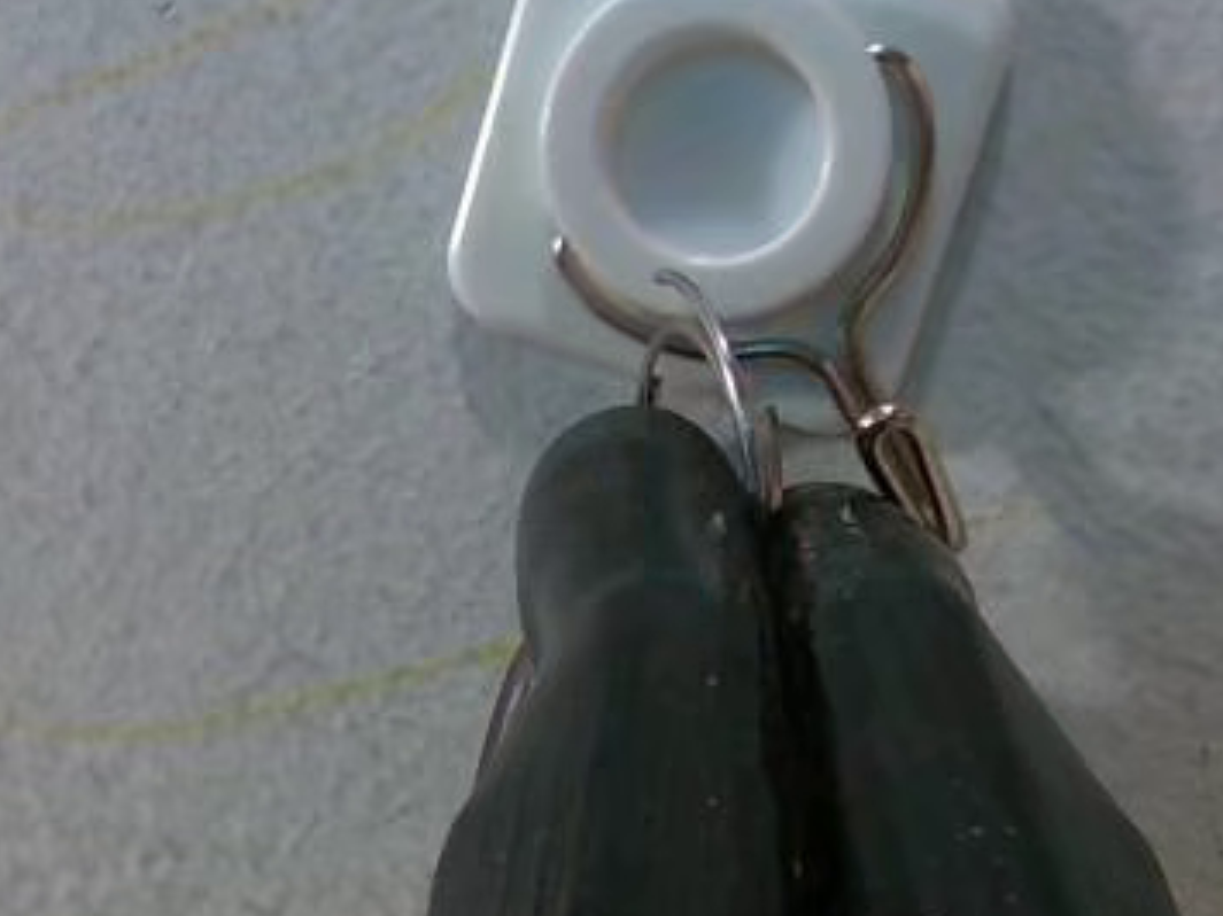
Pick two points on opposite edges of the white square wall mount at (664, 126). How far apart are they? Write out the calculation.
True size ≈ 4.2 cm
Endpoints: (497, 80), (959, 207)
Size in pixels = √((959 − 497)² + (207 − 80)²) = 479 px
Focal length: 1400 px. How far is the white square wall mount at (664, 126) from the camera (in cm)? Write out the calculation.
Depth = focal length × true size ÷ size in pixels = 1400 × 4.2 ÷ 479 = 12.3 cm
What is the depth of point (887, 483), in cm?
12.6
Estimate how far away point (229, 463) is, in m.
0.139
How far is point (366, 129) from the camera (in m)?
0.132
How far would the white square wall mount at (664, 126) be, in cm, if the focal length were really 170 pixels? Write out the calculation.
Depth = focal length × true size ÷ size in pixels = 170 × 4.2 ÷ 479 = 1.5 cm
